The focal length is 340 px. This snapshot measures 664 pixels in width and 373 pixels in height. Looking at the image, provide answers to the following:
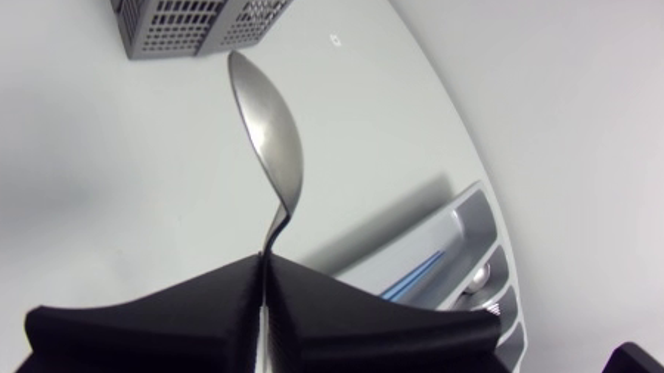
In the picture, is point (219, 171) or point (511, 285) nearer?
point (219, 171)

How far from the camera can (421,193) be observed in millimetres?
435

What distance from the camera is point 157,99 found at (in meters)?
0.241

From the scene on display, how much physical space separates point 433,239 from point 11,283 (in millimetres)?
438

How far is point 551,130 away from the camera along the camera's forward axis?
20.27 inches

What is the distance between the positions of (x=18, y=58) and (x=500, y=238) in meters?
0.590

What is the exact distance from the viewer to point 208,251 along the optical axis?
23.4cm

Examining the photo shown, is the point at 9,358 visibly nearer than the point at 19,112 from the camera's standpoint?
Yes

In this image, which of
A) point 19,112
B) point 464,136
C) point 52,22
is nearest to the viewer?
point 19,112

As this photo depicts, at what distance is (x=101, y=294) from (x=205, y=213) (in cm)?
10.1

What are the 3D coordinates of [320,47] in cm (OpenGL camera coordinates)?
(-0.9, 17.5, -40.2)

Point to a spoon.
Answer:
(269, 146)

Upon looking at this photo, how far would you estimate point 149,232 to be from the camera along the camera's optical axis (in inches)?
8.21

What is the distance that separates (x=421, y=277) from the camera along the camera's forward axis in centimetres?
37.6

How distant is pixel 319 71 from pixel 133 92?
0.221 meters

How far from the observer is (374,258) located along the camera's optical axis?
0.278 metres

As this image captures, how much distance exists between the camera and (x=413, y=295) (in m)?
0.356

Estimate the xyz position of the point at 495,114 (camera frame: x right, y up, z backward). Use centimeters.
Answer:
(31.7, 13.1, -58.0)
